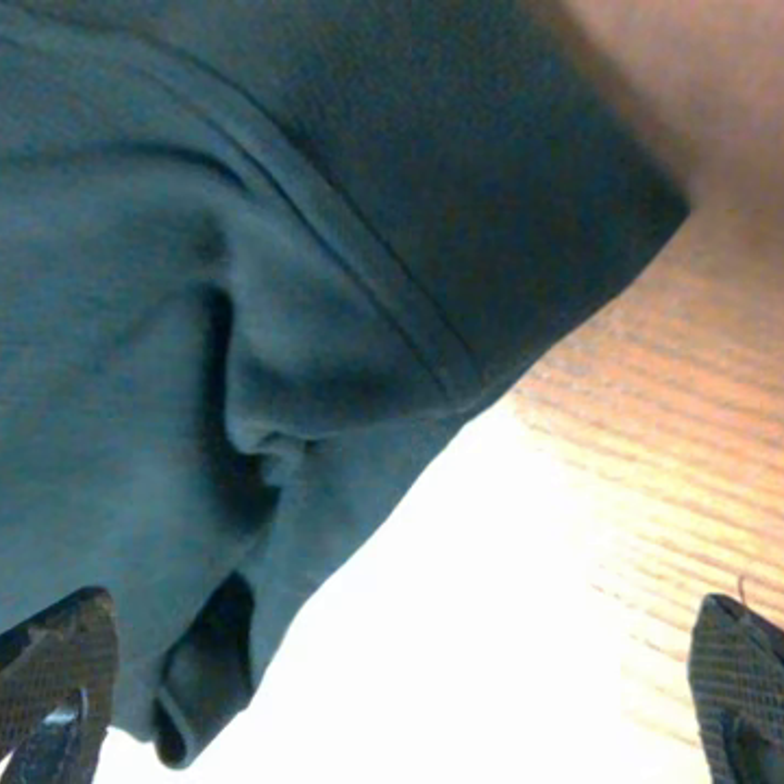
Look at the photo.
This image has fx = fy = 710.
> Sideways adjustment for the black garment at (x=157, y=249)? No need to be exact. Write numbers in words.
six centimetres left
> If the gripper moves 20 centimetres in the direction it points, is it still short of the black garment at (x=157, y=249), or not?
nope
